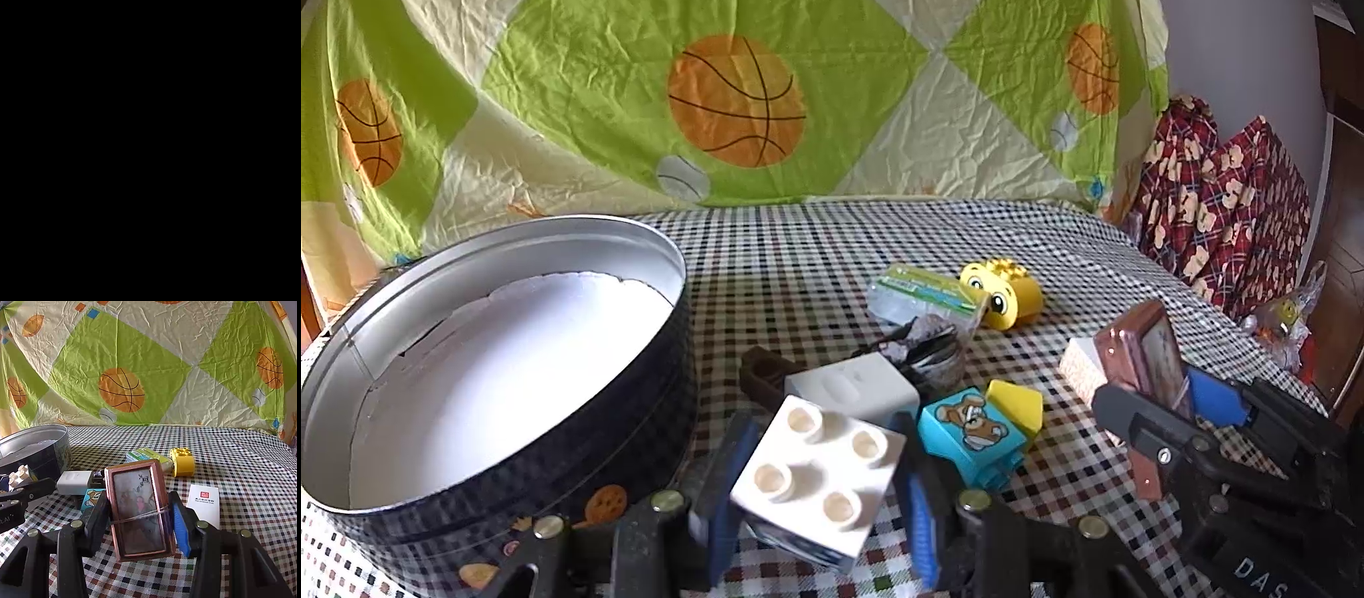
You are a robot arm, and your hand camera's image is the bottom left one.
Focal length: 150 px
Prompt: What is the distance between the camera and the copper-framed picture box at pixel (140, 507)?
Response: about 3.9 inches

Prompt: Compute the depth of the surface at (259, 462) in camera coordinates.
Response: about 11.6 inches

Prompt: Tell me the distance between the camera and the white card at pixel (203, 505).
Response: about 6.3 inches

Prompt: How far is the copper-framed picture box at pixel (140, 507) located from the white card at pixel (203, 505)?
Response: about 3.8 inches

Prompt: Which is further off, the surface at (61, 524) or the surface at (162, 382)?
Response: the surface at (162, 382)

Prompt: What distance is the surface at (89, 530) from the camera at?
Response: about 2.7 inches

Prompt: From where this photo was taken, how far away is the surface at (92, 381)?
Response: about 18.1 inches

